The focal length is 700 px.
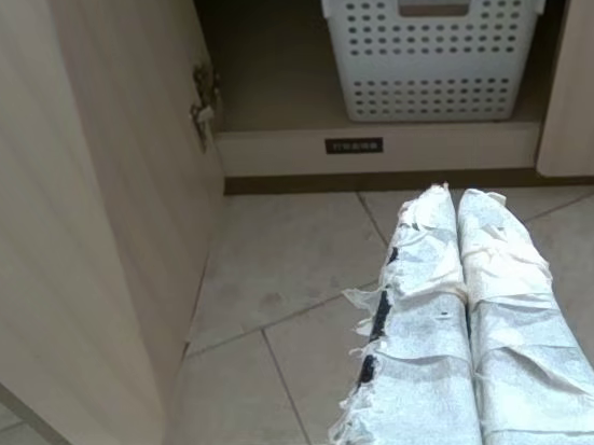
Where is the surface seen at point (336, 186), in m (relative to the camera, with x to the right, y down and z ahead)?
(0.057, -0.048, 0.953)

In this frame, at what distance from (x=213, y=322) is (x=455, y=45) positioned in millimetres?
436

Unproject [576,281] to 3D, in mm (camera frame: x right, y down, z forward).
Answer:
(346, 72, 826)

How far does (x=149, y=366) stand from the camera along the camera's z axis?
0.70 meters

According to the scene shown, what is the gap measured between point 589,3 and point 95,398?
1.907 feet

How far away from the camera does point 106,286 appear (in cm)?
62.0

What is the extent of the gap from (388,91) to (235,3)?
0.37 m

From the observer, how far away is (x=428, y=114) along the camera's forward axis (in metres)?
0.90

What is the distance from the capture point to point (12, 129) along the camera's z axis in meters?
0.49

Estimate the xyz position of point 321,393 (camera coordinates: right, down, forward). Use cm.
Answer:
(3.0, 19.3, 78.7)

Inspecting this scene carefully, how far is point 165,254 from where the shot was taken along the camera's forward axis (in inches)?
29.06

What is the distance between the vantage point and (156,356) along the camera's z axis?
722mm

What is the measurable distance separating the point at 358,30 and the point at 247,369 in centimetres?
40.9

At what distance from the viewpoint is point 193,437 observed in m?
0.78

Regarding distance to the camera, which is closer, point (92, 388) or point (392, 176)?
point (92, 388)

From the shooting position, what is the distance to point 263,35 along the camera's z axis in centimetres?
106.5

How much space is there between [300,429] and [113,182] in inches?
13.11

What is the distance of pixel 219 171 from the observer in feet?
2.95

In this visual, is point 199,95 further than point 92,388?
Yes

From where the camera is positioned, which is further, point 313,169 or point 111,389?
point 313,169

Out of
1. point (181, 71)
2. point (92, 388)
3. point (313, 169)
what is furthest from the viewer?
point (313, 169)

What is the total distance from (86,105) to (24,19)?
0.307ft

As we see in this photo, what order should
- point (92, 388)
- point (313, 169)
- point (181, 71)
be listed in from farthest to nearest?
1. point (313, 169)
2. point (181, 71)
3. point (92, 388)
